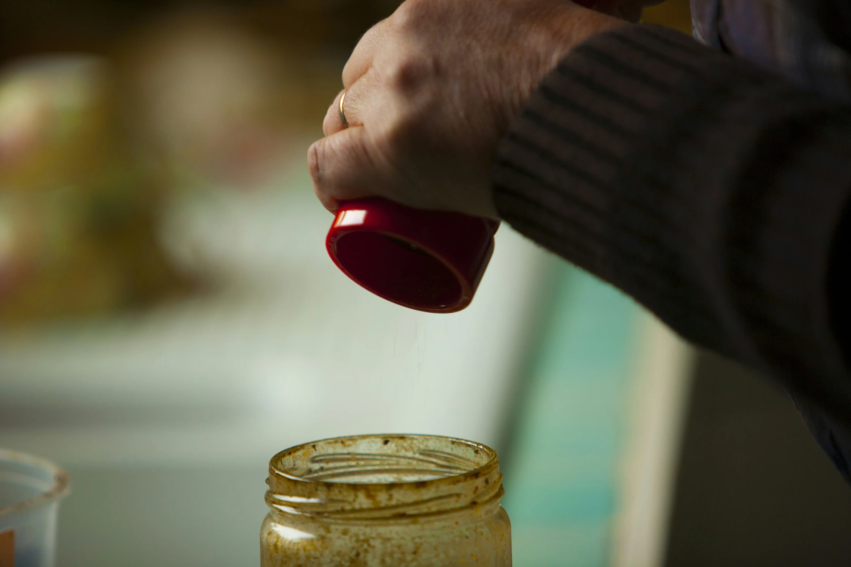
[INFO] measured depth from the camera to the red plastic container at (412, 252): 32 cm
